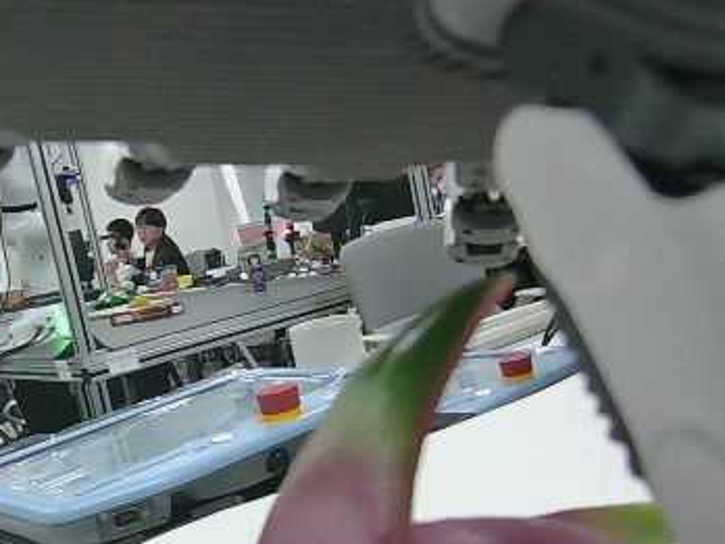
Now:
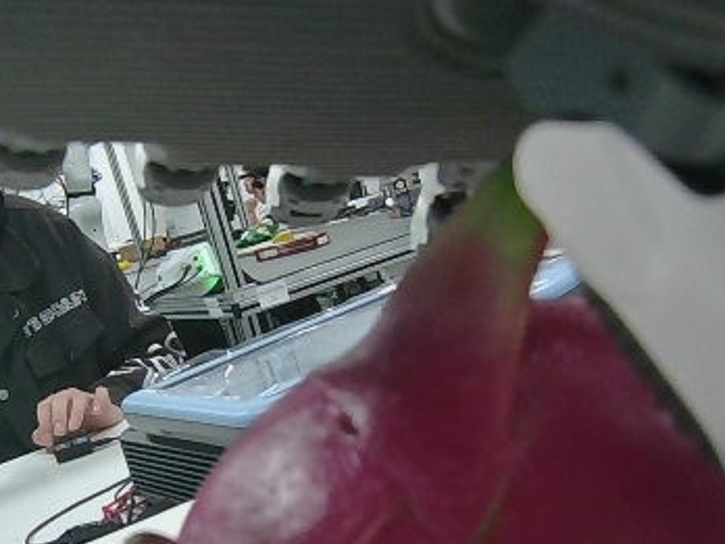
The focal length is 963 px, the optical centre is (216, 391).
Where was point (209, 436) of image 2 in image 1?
[20, 529]
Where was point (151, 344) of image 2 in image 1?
out of view
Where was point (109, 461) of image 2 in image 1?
out of view
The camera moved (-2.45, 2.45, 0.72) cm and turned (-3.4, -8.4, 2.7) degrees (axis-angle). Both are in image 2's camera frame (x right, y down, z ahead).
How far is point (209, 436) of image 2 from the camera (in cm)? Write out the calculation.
Match in image 1: (20, 529)
Lens distortion: small
Corrected for the turn = (20, 529) rotated by (3.4, 8.4, -2.7) degrees = (170, 475)
Shift in x = 170 - 209 = -39 px
Pixels from centre = 170 - 216 = -46 px
Depth = (focal length * move right - pixels from centre * move ahead) / shift = (963 * (-2.45) - (-46) * 0.72) / (-39) = (-2359.35 - (-33.12)) / (-39) = -2326.23 / (-39) = 59.6 cm
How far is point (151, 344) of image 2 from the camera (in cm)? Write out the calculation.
Match in image 1: out of view, so can't triangulate
Depth by eye ~ 133.8 cm
